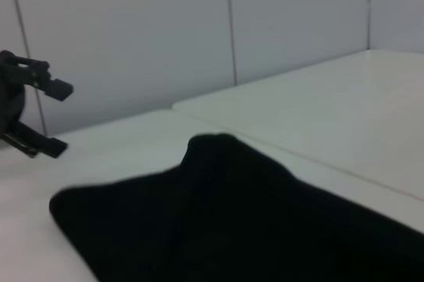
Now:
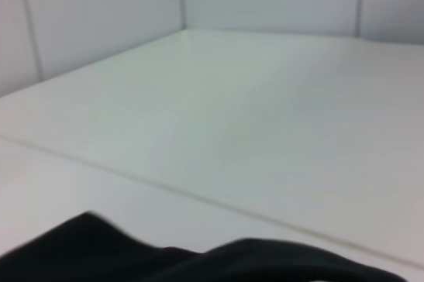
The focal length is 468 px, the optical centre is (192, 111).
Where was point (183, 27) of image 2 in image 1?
[367, 48]
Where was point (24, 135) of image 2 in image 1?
[224, 124]
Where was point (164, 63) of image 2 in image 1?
[346, 79]
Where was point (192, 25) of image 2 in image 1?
[376, 47]
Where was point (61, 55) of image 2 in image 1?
[254, 65]
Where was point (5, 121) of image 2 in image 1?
[209, 113]
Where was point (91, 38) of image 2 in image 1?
[280, 52]
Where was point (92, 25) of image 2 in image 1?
[282, 42]
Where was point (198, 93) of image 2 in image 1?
[378, 106]
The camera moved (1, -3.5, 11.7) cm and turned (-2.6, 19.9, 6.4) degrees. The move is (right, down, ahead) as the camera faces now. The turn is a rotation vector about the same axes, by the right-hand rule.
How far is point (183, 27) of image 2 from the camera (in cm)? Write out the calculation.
In image 1: (367, 48)
Lens distortion: small
With the camera's turn undone = (367, 48) rotated by (2.6, -19.9, -6.4) degrees = (189, 21)
Shift in x = 189 - 183 = 6 px, too small to triangulate
Estimated depth ~ 110.8 cm
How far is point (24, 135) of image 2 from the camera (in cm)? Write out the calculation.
In image 1: (224, 124)
Lens distortion: small
With the camera's turn undone = (224, 124) rotated by (2.6, -19.9, -6.4) degrees = (58, 108)
Shift in x = 58 - 24 = 34 px
Pixels from centre = 58 - 192 = -134 px
Depth = (focal length * move right - pixels from centre * move ahead) / shift = (468 * 1 - (-134) * 11.7) / 34 = (468 - (-1567.8)) / 34 = 2035.8 / 34 = 59.9 cm
